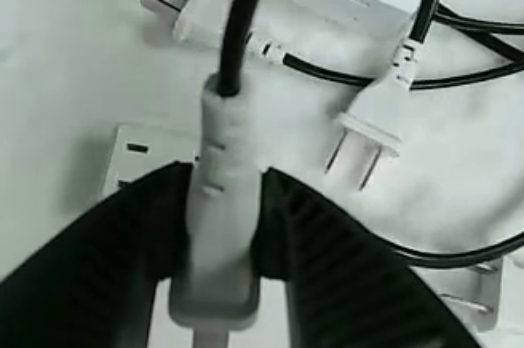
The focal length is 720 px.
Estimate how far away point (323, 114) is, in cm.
24.7
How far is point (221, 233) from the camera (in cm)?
12.2
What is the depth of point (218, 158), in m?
0.116
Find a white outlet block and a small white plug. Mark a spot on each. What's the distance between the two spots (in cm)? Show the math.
White outlet block: at (144, 149), depth ≈ 23.7 cm
Small white plug: at (376, 115), depth ≈ 23.4 cm
Difference in the image plane ≈ 7.6 cm
Depth difference = 23.7 − 23.4 = 0.3 cm
Distance = √(difference in the image plane² + depth difference²) = √(7.6² + 0.3²) = 7.6 cm
